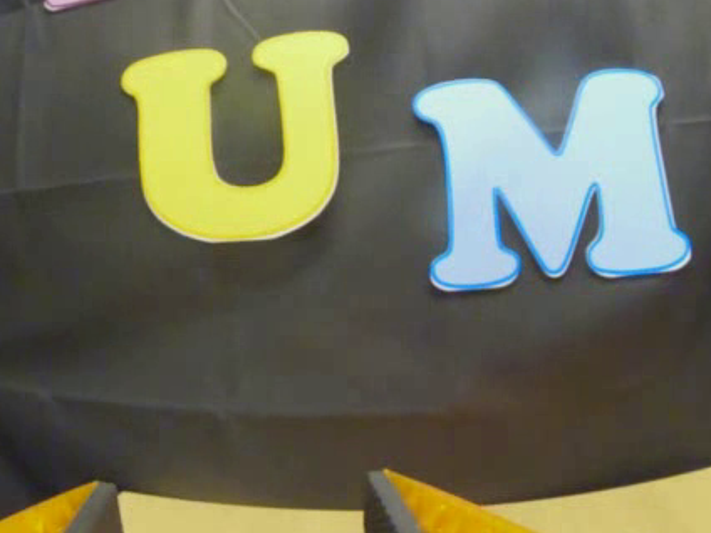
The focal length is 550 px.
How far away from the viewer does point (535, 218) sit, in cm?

74.7 cm

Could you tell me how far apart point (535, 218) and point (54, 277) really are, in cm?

78.8 cm

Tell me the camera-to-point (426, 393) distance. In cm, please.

75.4 cm

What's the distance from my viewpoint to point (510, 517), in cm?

71.4 cm

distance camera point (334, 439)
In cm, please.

76.5 cm

